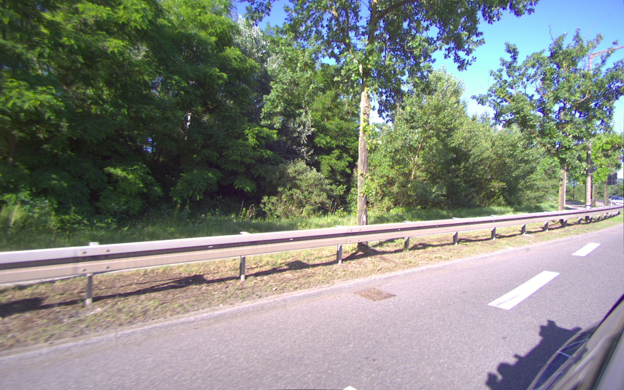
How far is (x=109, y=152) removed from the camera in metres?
11.6

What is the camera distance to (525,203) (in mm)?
24836

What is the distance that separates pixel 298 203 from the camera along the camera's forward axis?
1461 centimetres

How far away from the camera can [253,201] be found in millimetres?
16422

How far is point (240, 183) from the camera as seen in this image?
13.3 m

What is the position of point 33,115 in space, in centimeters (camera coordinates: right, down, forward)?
(-691, -183, 814)

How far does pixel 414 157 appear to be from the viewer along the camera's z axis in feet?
64.7

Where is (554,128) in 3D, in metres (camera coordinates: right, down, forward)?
(9.68, -2.38, 12.65)

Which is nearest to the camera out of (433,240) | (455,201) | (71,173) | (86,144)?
(433,240)

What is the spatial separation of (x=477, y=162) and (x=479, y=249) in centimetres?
1310

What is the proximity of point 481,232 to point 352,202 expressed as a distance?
8616 millimetres

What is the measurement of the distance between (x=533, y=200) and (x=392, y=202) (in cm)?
1602

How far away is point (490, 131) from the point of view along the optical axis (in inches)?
835

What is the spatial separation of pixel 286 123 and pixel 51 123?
9.30 m

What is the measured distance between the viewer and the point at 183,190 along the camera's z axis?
13039 mm

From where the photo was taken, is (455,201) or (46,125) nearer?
(46,125)

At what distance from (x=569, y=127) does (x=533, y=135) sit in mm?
2548

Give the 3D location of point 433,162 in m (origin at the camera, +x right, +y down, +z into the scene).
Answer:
(7.37, -1.61, 18.88)

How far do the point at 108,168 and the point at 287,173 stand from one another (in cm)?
648

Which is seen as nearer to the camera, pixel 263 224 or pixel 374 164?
pixel 263 224

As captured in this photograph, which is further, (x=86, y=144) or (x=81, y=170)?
(x=86, y=144)

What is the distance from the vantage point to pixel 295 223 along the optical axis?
37.0 ft

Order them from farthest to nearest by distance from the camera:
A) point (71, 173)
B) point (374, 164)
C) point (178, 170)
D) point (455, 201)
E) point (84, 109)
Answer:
1. point (455, 201)
2. point (374, 164)
3. point (178, 170)
4. point (84, 109)
5. point (71, 173)
